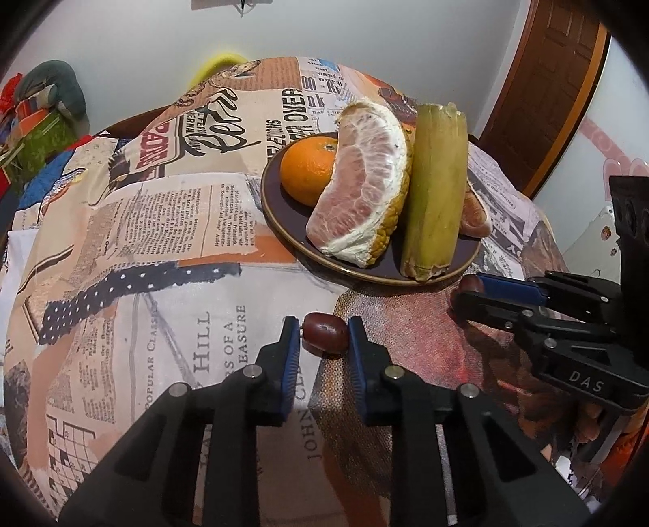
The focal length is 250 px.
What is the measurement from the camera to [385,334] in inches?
5.39

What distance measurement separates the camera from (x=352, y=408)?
0.107 m

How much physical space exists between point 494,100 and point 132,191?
250.6cm

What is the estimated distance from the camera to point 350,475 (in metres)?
0.084

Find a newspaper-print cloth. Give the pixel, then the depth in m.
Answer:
[162, 227], 0.157 m

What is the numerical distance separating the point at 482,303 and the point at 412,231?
0.061 m

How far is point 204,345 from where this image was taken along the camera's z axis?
113mm

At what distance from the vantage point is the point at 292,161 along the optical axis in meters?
0.167

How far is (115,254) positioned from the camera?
0.134 metres

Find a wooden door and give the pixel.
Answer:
(556,81)

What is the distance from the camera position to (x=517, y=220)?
270 millimetres

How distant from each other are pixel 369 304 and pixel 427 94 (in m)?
1.969

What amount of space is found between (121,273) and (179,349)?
0.069 meters

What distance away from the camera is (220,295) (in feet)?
0.431

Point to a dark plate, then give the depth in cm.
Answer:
[292, 227], 16.5 cm

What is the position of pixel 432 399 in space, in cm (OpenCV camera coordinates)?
(3.5, 4.5, 6.7)

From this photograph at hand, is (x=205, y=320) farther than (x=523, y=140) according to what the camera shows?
No

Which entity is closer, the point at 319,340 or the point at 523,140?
the point at 319,340

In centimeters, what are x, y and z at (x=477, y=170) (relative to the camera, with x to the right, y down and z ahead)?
(23.5, -14.2, 31.7)

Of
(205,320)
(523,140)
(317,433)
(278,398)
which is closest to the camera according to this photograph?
(278,398)
